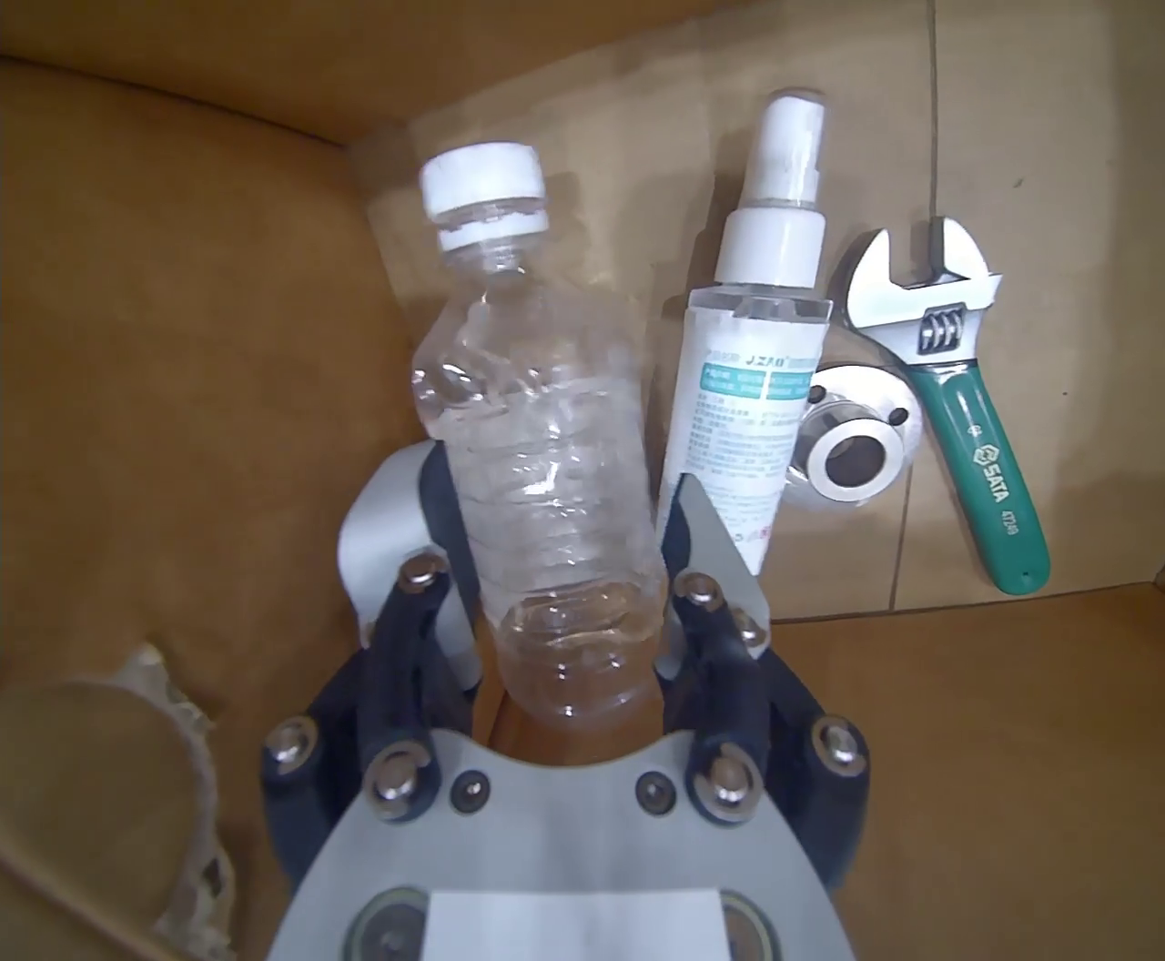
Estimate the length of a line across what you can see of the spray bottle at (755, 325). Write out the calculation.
Real span: about 3.8 cm
Edge pixels: (688, 307), (823, 344)
Apparent span = sqrt((823 - 688)^2 + (344 - 307)^2) = 140 px
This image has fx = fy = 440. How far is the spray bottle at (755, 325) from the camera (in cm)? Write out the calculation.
Distance = focal length * real span / apparent span = 440 * 3.8 / 140 = 11.9 cm
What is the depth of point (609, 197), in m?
0.139
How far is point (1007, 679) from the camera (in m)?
0.145
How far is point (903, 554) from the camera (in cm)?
17.6
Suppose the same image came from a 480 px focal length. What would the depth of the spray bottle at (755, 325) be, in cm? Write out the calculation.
Distance = focal length * real span / apparent span = 480 * 3.8 / 140 = 13.0 cm
